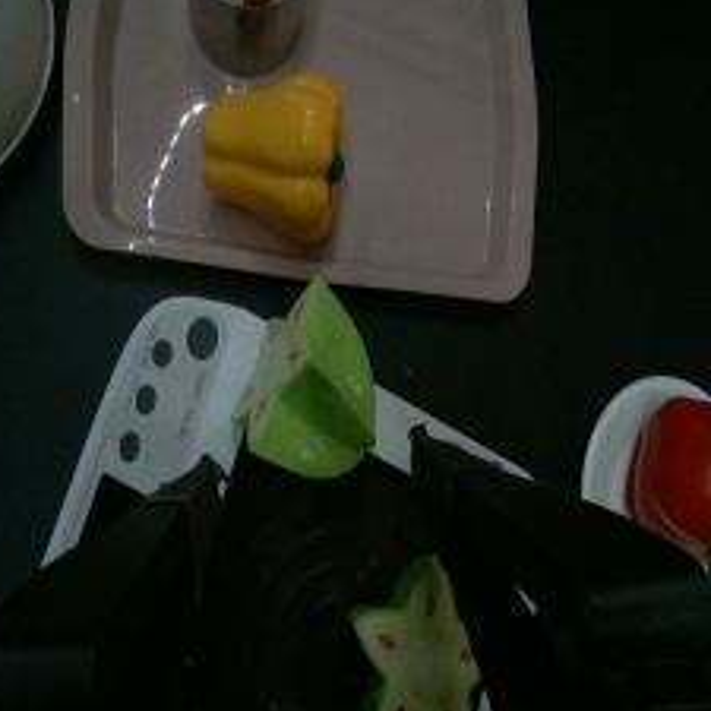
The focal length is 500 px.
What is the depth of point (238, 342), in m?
0.194
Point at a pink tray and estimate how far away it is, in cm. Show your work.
Location: (437, 80)
Edge pixels: (64, 142), (535, 142)
Size in pixels = 535 − 64 = 471 px
Actual size ≈ 23.5 cm
Distance = focal length × actual size ÷ size in pixels = 500 × 23.5 ÷ 471 = 24.9 cm
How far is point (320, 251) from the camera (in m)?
0.246
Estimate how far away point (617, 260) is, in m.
0.272
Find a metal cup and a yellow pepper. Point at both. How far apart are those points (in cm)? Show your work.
Metal cup: pixel (244, 33), depth ≈ 22.7 cm
Yellow pepper: pixel (273, 153), depth ≈ 20.3 cm
Gap across the image ≈ 5.3 cm
Depth gap = 22.7 − 20.3 = 2.4 cm
Straight-line distance = √(gap across the image² + depth gap²) = √(5.3² + 2.4²) = 5.8 cm
